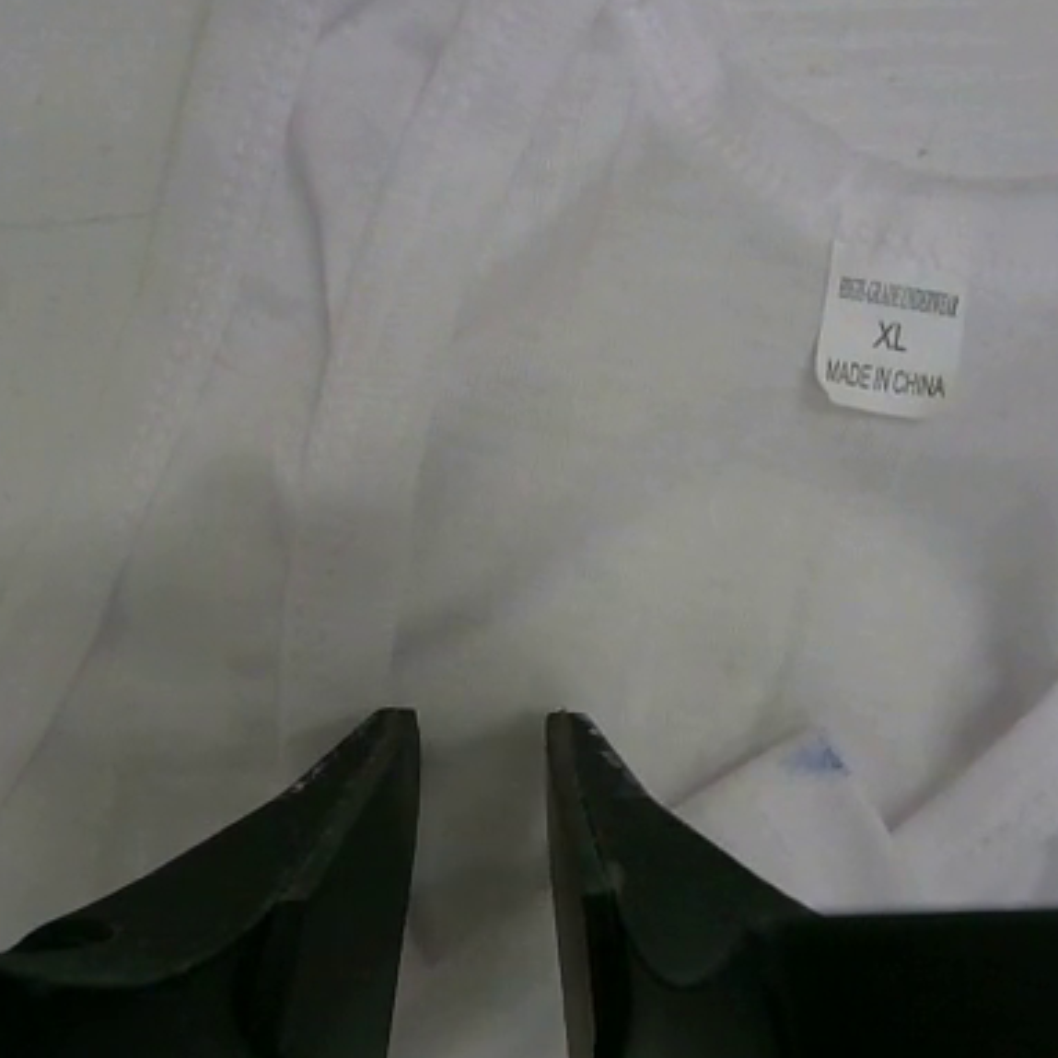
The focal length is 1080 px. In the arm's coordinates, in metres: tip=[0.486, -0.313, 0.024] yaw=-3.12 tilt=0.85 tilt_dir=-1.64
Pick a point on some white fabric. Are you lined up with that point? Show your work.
White fabric: pixel (454, 429)
Going straight down, the gripper lands at: (474, 734)
Offset right in the image ≈ -0.002 m
Offset up in the image ≈ 0.042 m
Image right, in the arm's axes = (cos(yaw), sin(yaw)) = (cos(-3.12), sin(-3.12)) = (-1.000, -0.022)
Image up, in the arm's axes = (-sin(yaw), cos(yaw)) = (0.022, -1.000)
Move = offset right × image right + offset up × image up = -0.002 × (-1.000, -0.022) + 0.042 × (0.022, -1.000) = (0.003, -0.042) m
Target = tip + move = (0.486, -0.313) + (0.003, -0.042) = (0.489, -0.355) m
Length of the move = √(0.003² + (-0.042)²) = 0.042 m
Lined up (within 0.02 m)? 0.042 ≥ 0.02, so no
